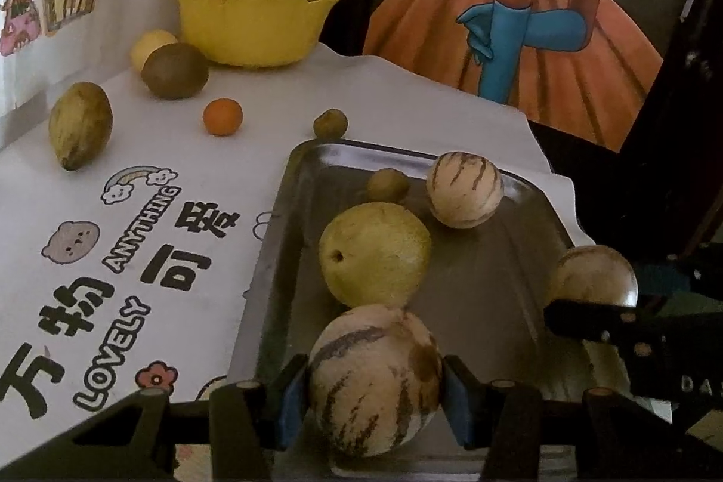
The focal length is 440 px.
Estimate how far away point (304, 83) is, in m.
0.458
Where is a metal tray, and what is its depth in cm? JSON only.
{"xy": [496, 274], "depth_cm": 27.2}
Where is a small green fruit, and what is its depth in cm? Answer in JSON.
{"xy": [388, 184], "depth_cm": 29.0}
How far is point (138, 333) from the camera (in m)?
0.180
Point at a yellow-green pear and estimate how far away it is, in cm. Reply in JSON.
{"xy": [374, 253], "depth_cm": 19.1}
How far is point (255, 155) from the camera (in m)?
0.322
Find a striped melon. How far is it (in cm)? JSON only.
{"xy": [371, 369], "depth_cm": 12.9}
